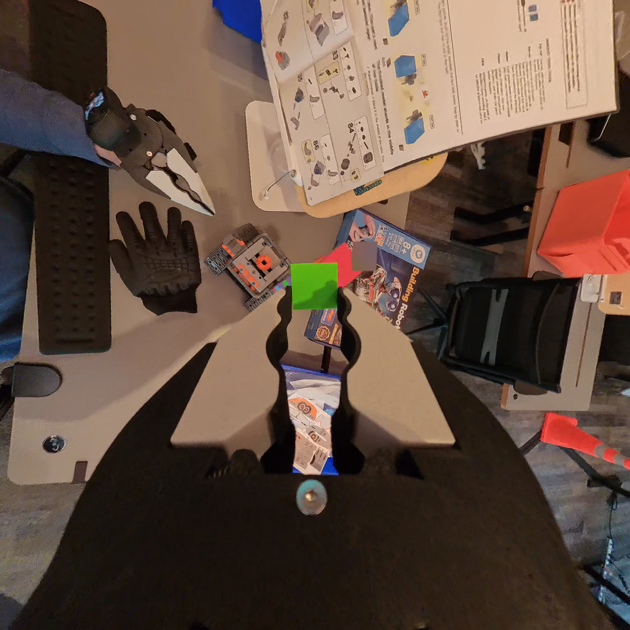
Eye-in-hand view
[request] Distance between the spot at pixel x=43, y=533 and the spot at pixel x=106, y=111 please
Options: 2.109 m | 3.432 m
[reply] 2.109 m
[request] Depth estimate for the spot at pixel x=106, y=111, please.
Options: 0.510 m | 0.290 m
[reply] 0.290 m
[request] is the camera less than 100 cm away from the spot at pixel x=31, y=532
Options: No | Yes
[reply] No
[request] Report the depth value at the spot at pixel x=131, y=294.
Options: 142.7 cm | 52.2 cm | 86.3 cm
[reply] 52.2 cm
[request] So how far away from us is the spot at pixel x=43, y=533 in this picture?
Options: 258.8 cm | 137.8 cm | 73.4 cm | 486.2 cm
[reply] 137.8 cm
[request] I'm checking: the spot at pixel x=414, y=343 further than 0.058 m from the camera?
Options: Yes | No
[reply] Yes
